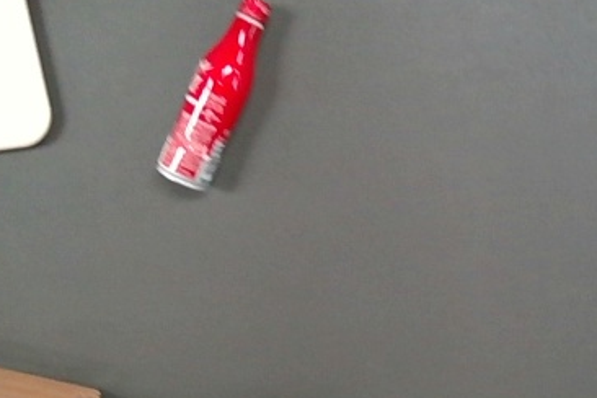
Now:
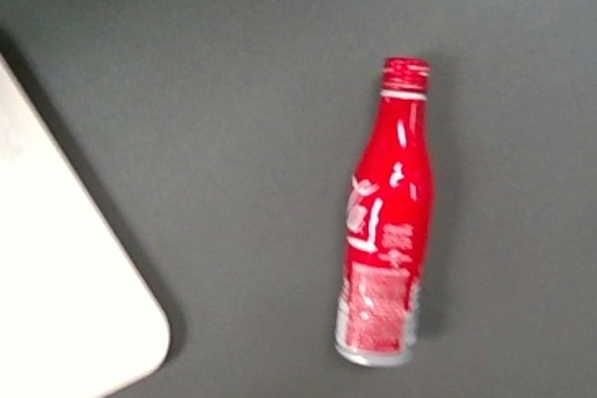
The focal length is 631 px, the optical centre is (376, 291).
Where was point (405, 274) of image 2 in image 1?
[213, 129]
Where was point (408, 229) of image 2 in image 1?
[223, 100]
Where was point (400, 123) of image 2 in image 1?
[241, 36]
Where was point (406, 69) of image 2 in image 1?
[254, 3]
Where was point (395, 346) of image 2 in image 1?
[192, 174]
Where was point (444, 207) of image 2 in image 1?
[259, 106]
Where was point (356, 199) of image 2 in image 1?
[198, 71]
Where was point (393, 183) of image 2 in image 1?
[225, 70]
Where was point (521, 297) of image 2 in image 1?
[290, 183]
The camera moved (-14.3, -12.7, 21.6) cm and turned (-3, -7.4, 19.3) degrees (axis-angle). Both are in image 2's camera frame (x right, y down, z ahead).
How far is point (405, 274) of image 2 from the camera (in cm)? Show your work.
Same point in image 1: (213, 129)
Lens distortion: small
Without the rotation = (213, 129) rotated by (3, 7.4, -19.3) degrees = (246, 148)
Disparity in x = 246 - 405 = -159 px
Pixels from centre = 246 - 376 = -130 px
Depth = (focal length × move right - pixels from centre × move ahead) / disparity = (631 × (-14.3) - (-130) × 21.6) / (-159) = (-9023.3 - (-2808)) / (-159) = -6215.3 / (-159) = 39.1 cm
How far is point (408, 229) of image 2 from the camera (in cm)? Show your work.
Same point in image 1: (223, 100)
Lens distortion: small
Without the rotation = (223, 100) rotated by (3, 7.4, -19.3) degrees = (245, 117)
Disparity in x = 245 - 408 = -163 px
Pixels from centre = 245 - 376 = -131 px
Depth = (focal length × move right - pixels from centre × move ahead) / disparity = (631 × (-14.3) - (-131) × 21.6) / (-163) = (-9023.3 - (-2829.6)) / (-163) = -6193.7 / (-163) = 38.0 cm
